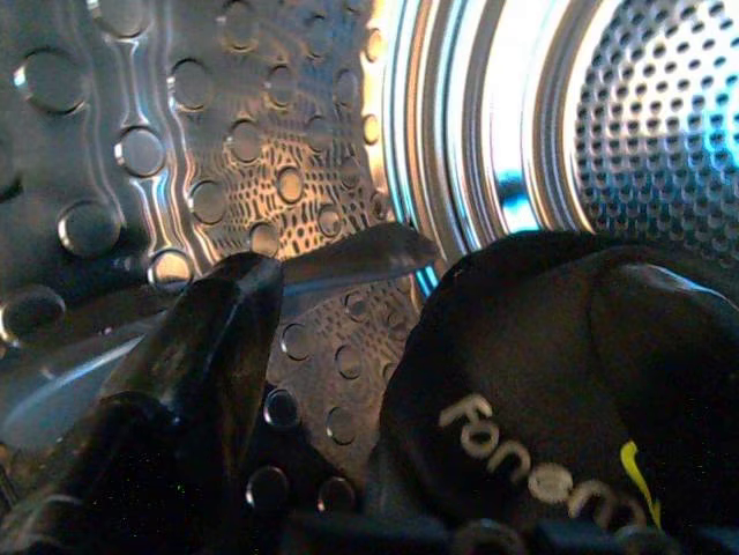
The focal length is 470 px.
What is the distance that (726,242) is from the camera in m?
0.36

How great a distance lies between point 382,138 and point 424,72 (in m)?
0.06

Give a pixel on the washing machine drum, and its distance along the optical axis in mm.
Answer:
[290,139], 321 mm

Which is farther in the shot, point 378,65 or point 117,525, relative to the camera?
point 378,65

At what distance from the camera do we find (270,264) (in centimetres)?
9.3

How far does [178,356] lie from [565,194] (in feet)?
1.32

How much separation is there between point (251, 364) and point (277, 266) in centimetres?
2.6

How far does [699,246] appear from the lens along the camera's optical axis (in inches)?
14.33

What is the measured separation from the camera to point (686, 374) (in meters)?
0.07

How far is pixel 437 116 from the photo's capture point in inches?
15.44

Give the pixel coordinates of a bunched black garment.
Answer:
[554, 383]

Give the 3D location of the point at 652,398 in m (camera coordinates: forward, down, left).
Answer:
(0.080, 0.022, -0.049)

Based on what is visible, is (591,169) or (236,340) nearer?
(236,340)

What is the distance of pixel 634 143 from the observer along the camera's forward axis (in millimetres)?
379

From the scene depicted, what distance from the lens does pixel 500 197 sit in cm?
40.7

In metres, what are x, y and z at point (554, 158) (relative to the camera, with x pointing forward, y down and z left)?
(0.400, -0.097, -0.159)

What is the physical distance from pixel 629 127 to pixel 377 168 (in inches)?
8.17

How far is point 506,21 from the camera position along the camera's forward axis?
364 mm
